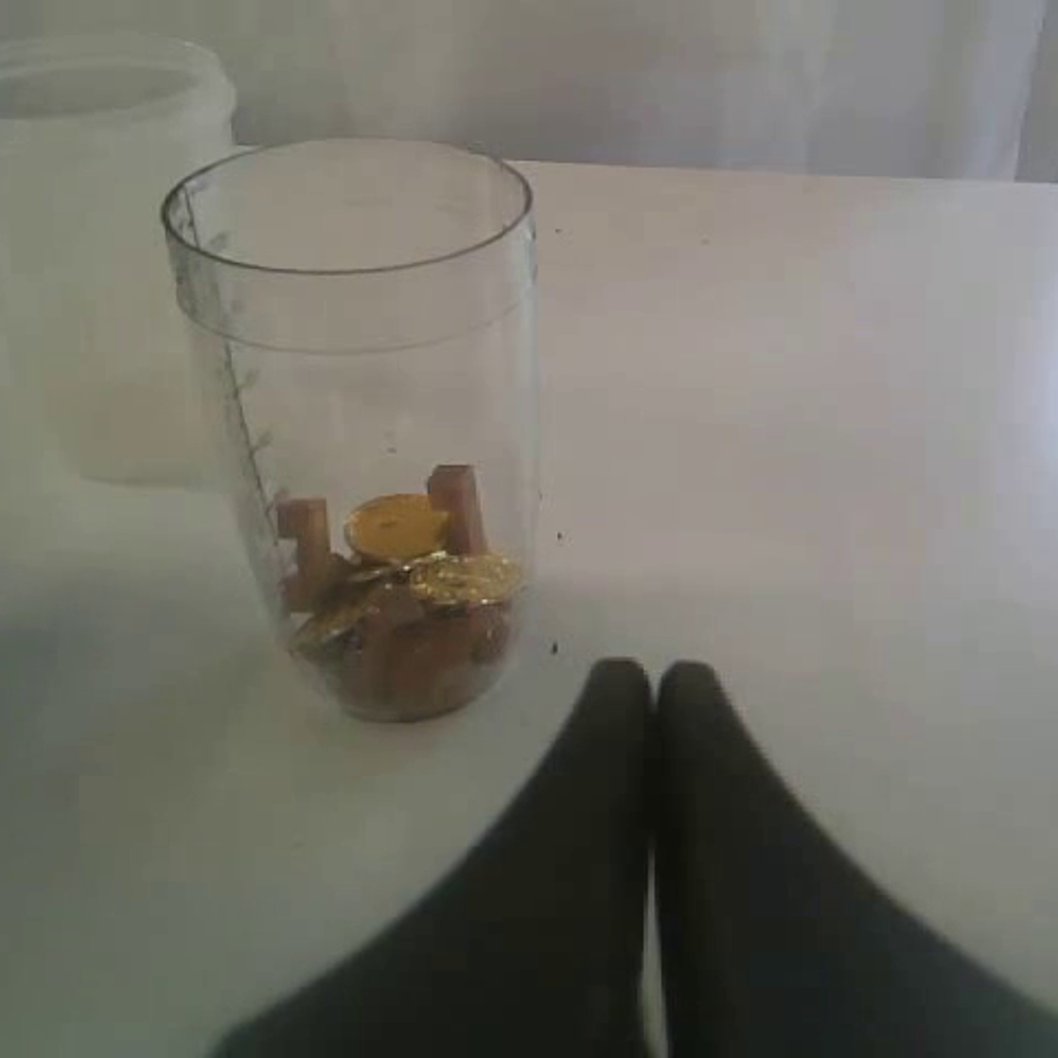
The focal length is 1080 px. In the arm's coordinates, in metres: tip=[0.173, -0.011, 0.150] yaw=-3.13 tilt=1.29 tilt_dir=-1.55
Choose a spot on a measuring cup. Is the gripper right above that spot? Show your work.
Measuring cup: pixel (355, 422)
Spot straight below the gripper: below the image
Offset right in the image ≈ -0.068 m
Offset up in the image ≈ 0.142 m
Image right, in the arm's axes = (cos(yaw), sin(yaw)) = (cos(-3.13), sin(-3.13)) = (-1.000, -0.012)
Image up, in the arm's axes = (-sin(yaw), cos(yaw)) = (0.012, -1.000)
Move = offset right * image right + offset up * image up = -0.068 * (-1.000, -0.012) + 0.142 * (0.012, -1.000) = (0.070, -0.141) m
New position = tip + move = (0.173, -0.011) + (0.070, -0.141) = (0.243, -0.152) m
Length of the move = sqrt(0.070^2 + (-0.141)^2) = 0.157 m
Lined up (within 0.02 m)? 0.157 >= 0.02, so no
